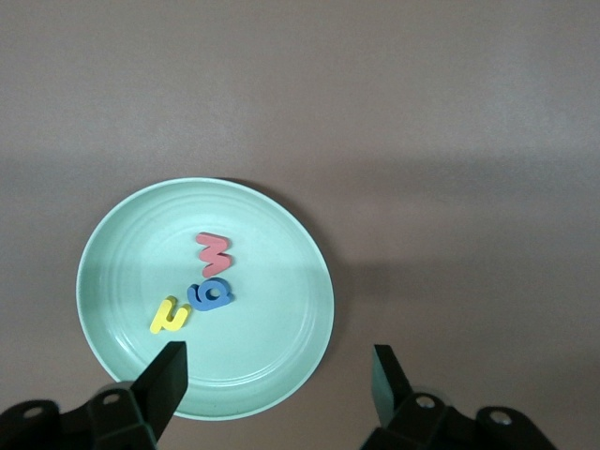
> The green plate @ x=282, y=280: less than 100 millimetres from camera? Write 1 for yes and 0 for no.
0
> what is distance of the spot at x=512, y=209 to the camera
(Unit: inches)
About 11.4 inches
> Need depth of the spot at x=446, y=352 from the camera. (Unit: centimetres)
About 31.4 centimetres
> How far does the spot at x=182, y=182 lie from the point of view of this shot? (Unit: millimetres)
About 261 millimetres
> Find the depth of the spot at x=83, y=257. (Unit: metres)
About 0.272 metres
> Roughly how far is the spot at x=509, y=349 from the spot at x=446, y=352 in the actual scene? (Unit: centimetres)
About 5.5 centimetres
